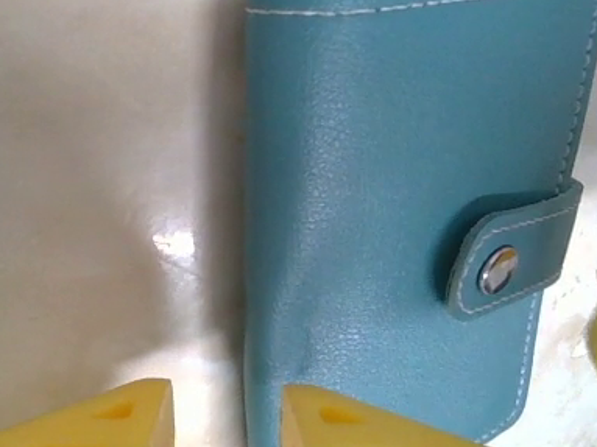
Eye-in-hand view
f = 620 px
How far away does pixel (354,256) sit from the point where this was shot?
4in.

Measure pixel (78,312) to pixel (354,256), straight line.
2in.

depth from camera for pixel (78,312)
4in.

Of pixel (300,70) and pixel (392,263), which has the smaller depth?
Pixel (300,70).

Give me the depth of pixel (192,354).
4in.

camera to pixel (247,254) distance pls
4in.

